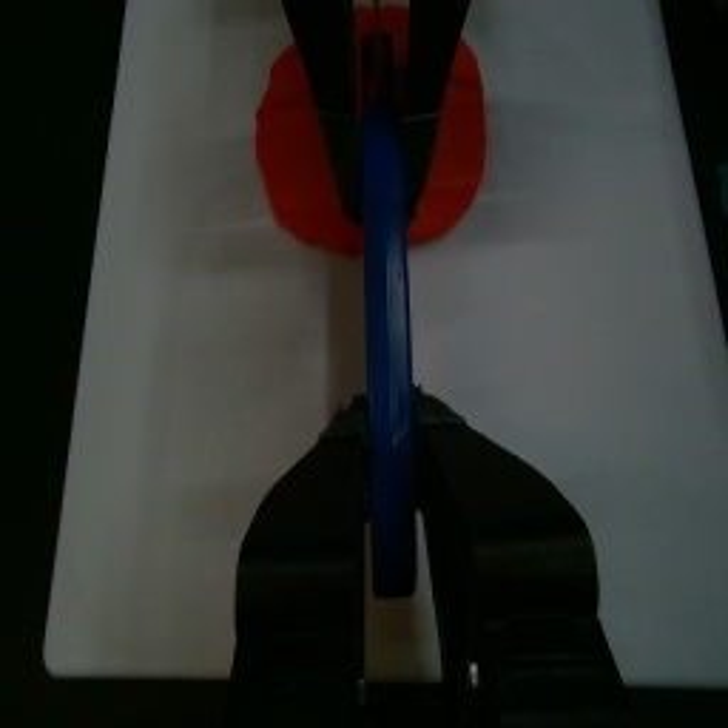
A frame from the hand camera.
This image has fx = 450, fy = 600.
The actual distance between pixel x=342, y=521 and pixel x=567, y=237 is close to 15.7 centimeters.
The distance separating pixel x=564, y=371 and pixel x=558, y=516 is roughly 11.2 centimeters.
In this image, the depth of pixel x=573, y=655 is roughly 6.9 centimeters.
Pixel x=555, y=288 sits 18.7 centimeters from the camera.
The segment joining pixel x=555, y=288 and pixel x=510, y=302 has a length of 2.0 centimeters.
